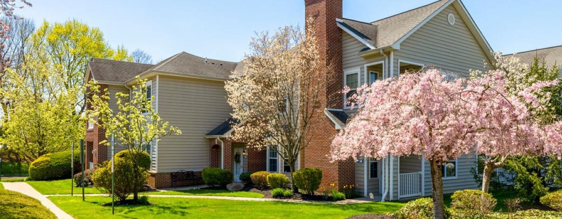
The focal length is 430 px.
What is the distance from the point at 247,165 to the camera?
22.5 meters

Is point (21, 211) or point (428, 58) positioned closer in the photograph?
point (21, 211)

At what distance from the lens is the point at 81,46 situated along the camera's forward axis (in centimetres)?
4220

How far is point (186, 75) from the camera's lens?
22322 mm

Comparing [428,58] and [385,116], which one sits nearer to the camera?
[385,116]

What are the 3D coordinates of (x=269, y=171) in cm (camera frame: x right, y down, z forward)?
(-57, 313, 2194)

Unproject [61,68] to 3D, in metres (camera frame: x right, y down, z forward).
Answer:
(-18.22, -3.37, 37.55)

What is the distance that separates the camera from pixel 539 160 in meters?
14.5

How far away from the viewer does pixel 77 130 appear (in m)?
29.2

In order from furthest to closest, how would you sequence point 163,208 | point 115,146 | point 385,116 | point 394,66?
point 115,146
point 394,66
point 163,208
point 385,116

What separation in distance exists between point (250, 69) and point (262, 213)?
6962mm

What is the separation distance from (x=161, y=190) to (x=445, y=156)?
49.8ft

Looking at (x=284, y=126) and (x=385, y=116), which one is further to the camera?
(x=284, y=126)

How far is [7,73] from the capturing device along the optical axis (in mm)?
31336

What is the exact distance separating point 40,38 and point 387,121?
41088 millimetres

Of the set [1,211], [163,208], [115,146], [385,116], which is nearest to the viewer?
[1,211]

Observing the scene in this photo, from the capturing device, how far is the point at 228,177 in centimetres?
2101

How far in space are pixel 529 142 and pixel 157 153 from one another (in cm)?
1726

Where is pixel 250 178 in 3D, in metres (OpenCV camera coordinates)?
(-1.46, 3.28, 20.82)

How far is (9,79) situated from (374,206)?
91.5ft

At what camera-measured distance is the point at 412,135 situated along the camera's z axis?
8.82 m

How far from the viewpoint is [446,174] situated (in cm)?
1855

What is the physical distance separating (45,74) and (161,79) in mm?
16355
